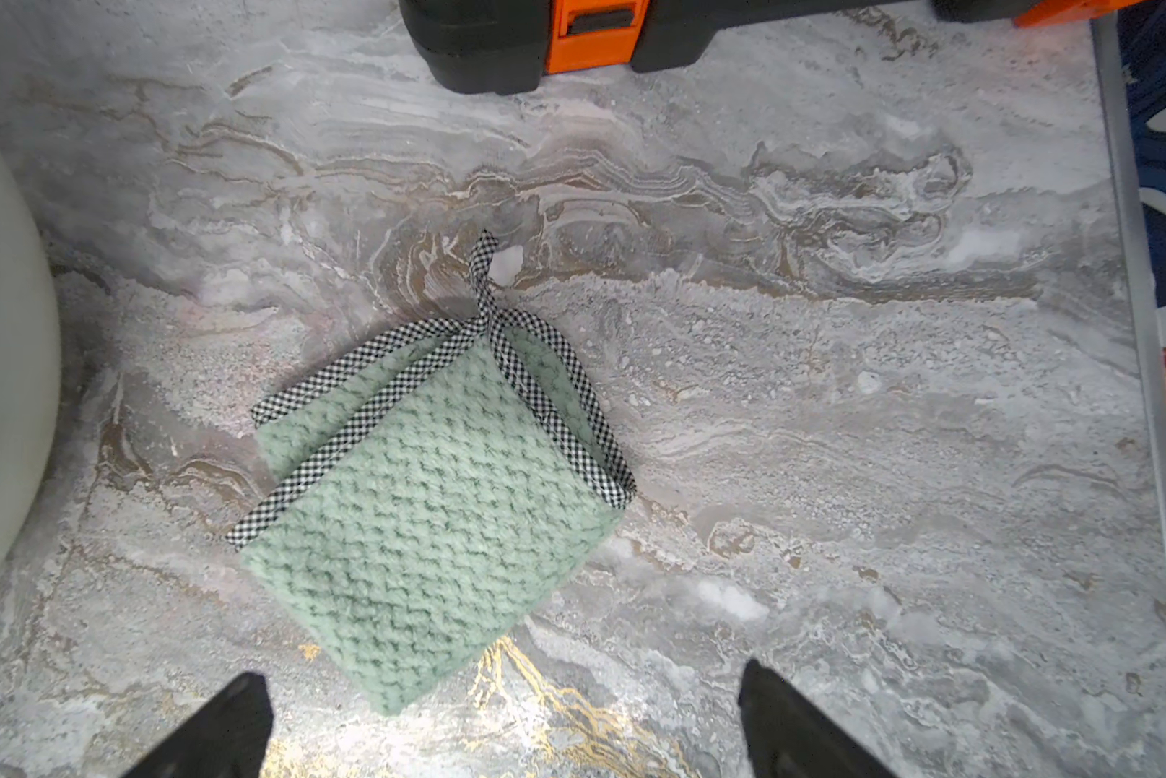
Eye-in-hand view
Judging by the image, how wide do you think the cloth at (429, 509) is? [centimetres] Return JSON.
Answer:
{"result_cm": 15.6}
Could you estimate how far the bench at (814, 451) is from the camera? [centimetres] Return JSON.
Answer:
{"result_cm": 22.5}
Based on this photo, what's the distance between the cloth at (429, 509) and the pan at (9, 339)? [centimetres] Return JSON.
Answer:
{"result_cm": 15.4}
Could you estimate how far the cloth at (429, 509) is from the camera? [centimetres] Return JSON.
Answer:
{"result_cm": 20.8}
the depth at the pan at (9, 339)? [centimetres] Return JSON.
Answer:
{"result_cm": 16.4}
